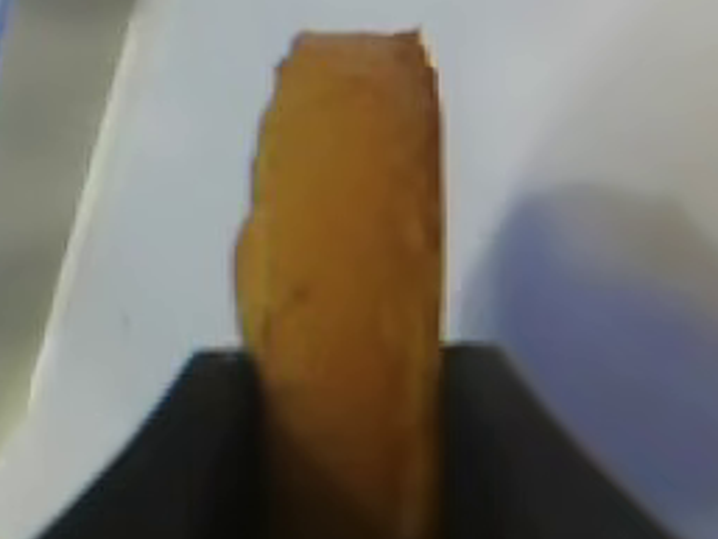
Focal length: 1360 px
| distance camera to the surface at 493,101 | 21.8 cm |
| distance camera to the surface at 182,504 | 9.1 cm |
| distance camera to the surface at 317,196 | 11.8 cm |
